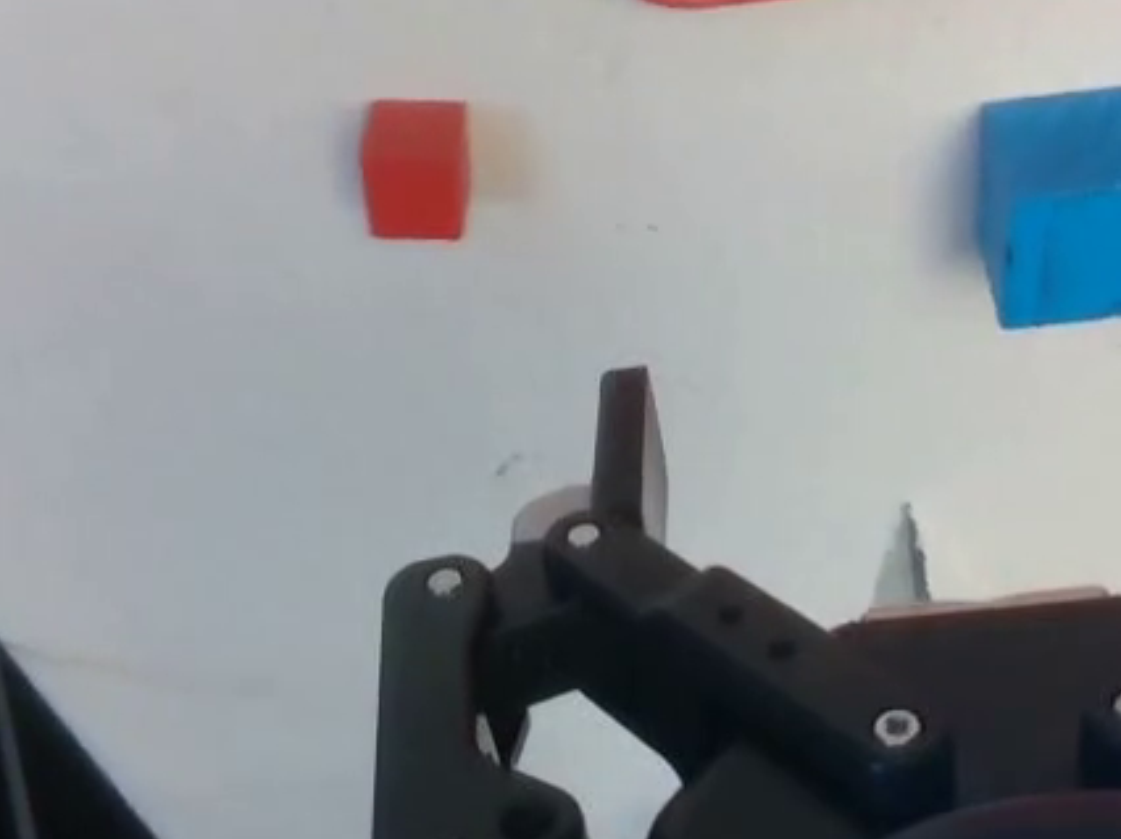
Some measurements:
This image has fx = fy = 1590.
Q1. Two claims: the blue cube near <1077, 167> is to the left of the small red cube near <417, 164>, or the blue cube near <1077, 167> is to the right of the small red cube near <417, 164>, from the camera's view. Which direction appears in the false claim: right or left?
A1. left

Q2. Which side of the blue cube near <1077, 167> is the inner side, facing the small red cube near <417, 164>, in the image, left or right?
A2. left

